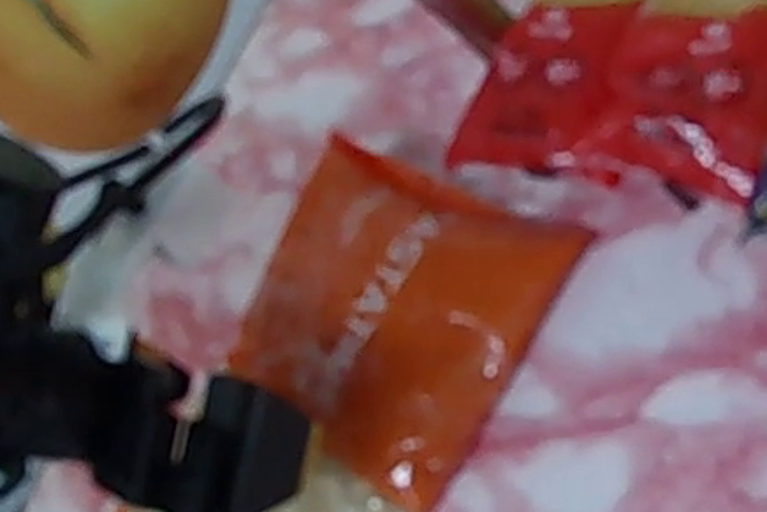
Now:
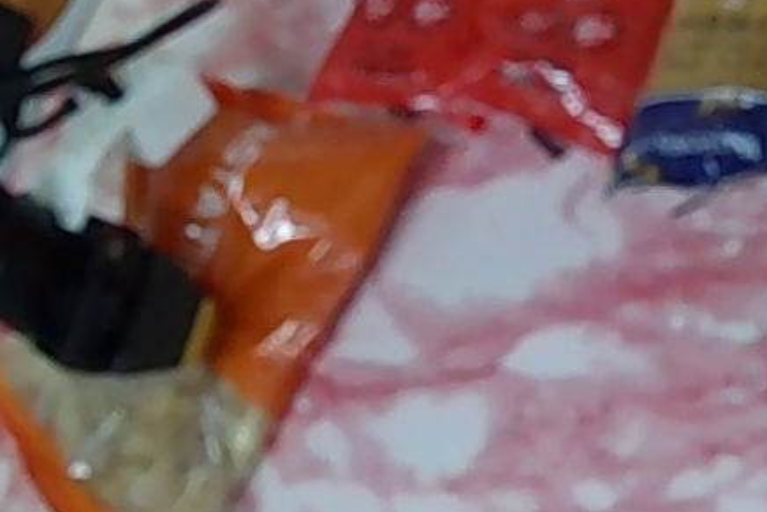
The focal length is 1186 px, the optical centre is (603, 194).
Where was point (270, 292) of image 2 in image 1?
[408, 364]
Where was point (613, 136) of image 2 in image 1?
[744, 185]
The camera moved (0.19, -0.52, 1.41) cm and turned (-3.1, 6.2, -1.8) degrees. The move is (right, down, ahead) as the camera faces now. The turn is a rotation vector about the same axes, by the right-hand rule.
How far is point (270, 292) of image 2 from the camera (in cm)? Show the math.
Same point in image 1: (408, 364)
Lens distortion: too large to triangulate
Depth ≈ 52.5 cm
